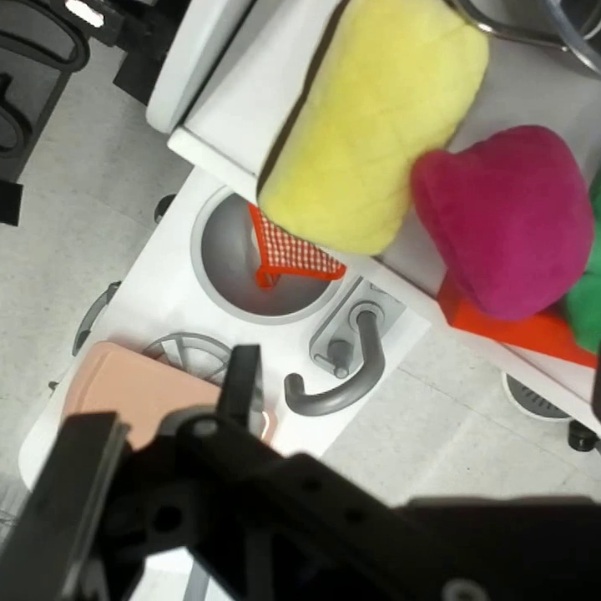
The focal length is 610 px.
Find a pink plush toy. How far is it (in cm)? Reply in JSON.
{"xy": [502, 194], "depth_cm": 17.8}
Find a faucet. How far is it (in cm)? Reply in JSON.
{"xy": [324, 403], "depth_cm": 53.0}
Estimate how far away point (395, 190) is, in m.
0.19
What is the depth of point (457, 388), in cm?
127.5
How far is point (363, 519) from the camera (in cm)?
8.3
